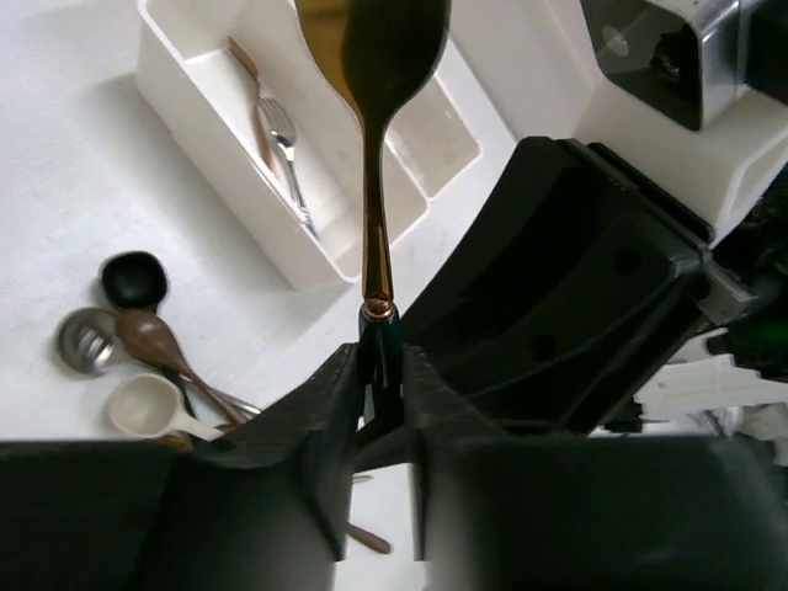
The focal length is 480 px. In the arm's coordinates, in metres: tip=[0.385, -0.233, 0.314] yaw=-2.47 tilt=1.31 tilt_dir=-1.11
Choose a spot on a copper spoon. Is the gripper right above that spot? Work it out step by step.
Copper spoon: at (145, 335)
Spot straight below the gripper: (378, 354)
Error right in the image ≈ -0.024 m
Error up in the image ≈ 0.063 m
Image right, in the arm's axes = (cos(yaw), sin(yaw)) = (cos(-2.47), sin(-2.47)) = (-0.783, -0.622)
Image up, in the arm's axes = (-sin(yaw), cos(yaw)) = (0.622, -0.783)
Move = error right × image right + error up × image up = -0.024 × (-0.783, -0.622) + 0.063 × (0.622, -0.783) = (0.058, -0.034) m
Goal = tip + move = (0.385, -0.233) + (0.058, -0.034) = (0.443, -0.267) m
Length of the move = √(0.058² + (-0.034)²) = 0.067 m
Lined up (within 0.02 m)? 0.067 ≥ 0.02, so no
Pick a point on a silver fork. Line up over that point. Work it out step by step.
Silver fork: at (283, 132)
Spot straight below the gripper: (378, 354)
Error right in the image ≈ 0.074 m (measured parallel to the ground, though from here the point appears left of the landing spot)
Error up in the image ≈ 0.303 m
Image right, in the arm's axes = (cos(yaw), sin(yaw)) = (cos(-2.47), sin(-2.47)) = (-0.783, -0.622)
Image up, in the arm's axes = (-sin(yaw), cos(yaw)) = (0.622, -0.783)
Move = error right × image right + error up × image up = 0.074 × (-0.783, -0.622) + 0.303 × (0.622, -0.783) = (0.131, -0.283) m
Goal = tip + move = (0.385, -0.233) + (0.131, -0.283) = (0.516, -0.516) m
Length of the move = √(0.131² + (-0.283)²) = 0.312 m
Already lined up (within 0.02 m)? 0.312 ≥ 0.02, so no
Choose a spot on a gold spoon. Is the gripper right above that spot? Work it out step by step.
Gold spoon: at (376, 49)
Spot straight below the gripper: (378, 354)
Error right in the image ≈ -0.031 m
Error up in the image ≈ 0.069 m
Image right, in the arm's axes = (cos(yaw), sin(yaw)) = (cos(-2.47), sin(-2.47)) = (-0.783, -0.622)
Image up, in the arm's axes = (-sin(yaw), cos(yaw)) = (0.622, -0.783)
Move = error right × image right + error up × image up = -0.031 × (-0.783, -0.622) + 0.069 × (0.622, -0.783) = (0.067, -0.035) m
Goal = tip + move = (0.385, -0.233) + (0.067, -0.035) = (0.452, -0.268) m
Length of the move = √(0.067² + (-0.035)²) = 0.076 m
Lined up (within 0.02 m)? 0.076 ≥ 0.02, so no
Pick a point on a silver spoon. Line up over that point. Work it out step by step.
Silver spoon: at (89, 347)
Spot straight below the gripper: (378, 354)
Error right in the image ≈ -0.058 m
Error up in the image ≈ 0.050 m
Image right, in the arm's axes = (cos(yaw), sin(yaw)) = (cos(-2.47), sin(-2.47)) = (-0.783, -0.622)
Image up, in the arm's axes = (-sin(yaw), cos(yaw)) = (0.622, -0.783)
Move = error right × image right + error up × image up = -0.058 × (-0.783, -0.622) + 0.050 × (0.622, -0.783) = (0.077, -0.003) m
Goal = tip + move = (0.385, -0.233) + (0.077, -0.003) = (0.462, -0.236) m
Length of the move = √(0.077² + (-0.003)²) = 0.077 m
Already lined up (within 0.02 m)? 0.077 ≥ 0.02, so no
